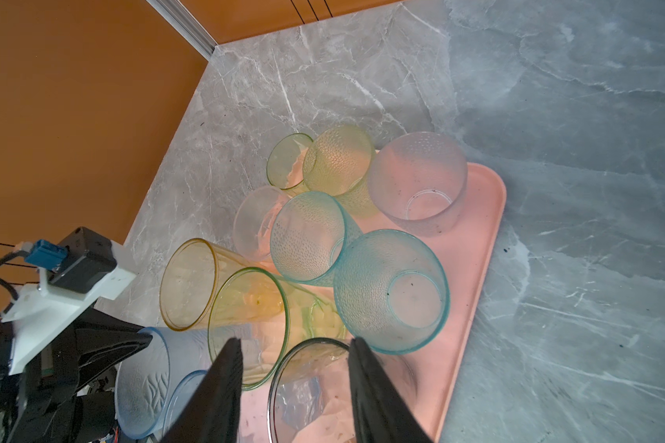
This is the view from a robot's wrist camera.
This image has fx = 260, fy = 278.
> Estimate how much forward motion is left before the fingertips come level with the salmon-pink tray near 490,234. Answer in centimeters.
15.6
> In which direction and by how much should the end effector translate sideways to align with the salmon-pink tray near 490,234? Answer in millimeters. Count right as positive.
+184
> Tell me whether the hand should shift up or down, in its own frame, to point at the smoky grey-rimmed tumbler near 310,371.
down
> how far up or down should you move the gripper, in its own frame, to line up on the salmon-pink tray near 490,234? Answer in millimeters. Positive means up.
-53
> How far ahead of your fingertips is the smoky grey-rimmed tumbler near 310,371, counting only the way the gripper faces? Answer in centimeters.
5.8
